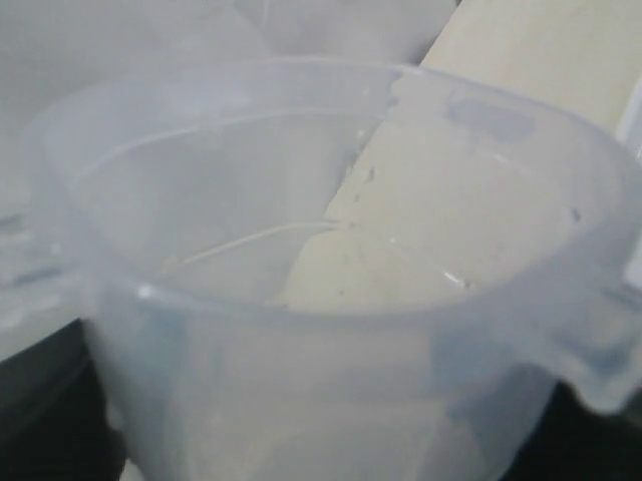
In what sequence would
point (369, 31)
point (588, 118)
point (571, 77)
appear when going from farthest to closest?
point (369, 31) → point (571, 77) → point (588, 118)

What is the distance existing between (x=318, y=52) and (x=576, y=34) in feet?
0.712

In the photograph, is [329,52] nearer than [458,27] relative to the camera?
Yes

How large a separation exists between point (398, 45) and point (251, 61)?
7.39 inches

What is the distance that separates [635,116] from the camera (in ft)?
0.935

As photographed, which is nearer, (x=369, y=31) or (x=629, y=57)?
(x=629, y=57)

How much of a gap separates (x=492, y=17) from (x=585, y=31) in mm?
135

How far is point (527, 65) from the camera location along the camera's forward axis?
15.73 inches

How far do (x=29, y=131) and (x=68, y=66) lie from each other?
0.053m

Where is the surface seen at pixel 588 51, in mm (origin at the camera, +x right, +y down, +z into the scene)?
(195, -120, 361)

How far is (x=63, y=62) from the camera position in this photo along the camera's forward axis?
342mm

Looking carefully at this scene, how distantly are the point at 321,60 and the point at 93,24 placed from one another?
0.200 m

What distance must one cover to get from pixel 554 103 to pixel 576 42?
0.221 feet

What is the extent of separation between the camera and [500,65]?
0.428 meters

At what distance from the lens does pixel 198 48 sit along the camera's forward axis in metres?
0.400

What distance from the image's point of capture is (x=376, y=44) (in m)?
0.517

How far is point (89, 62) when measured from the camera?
0.352 meters

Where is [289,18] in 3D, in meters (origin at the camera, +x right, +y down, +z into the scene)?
(-0.027, -0.183, 0.454)

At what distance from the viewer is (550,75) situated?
0.372 meters

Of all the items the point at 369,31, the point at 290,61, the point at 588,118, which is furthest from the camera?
the point at 369,31

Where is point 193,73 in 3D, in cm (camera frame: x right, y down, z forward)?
(-10.2, -11.7, 40.1)

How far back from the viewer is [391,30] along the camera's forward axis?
1.738 feet

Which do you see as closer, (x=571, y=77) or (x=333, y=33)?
(x=571, y=77)
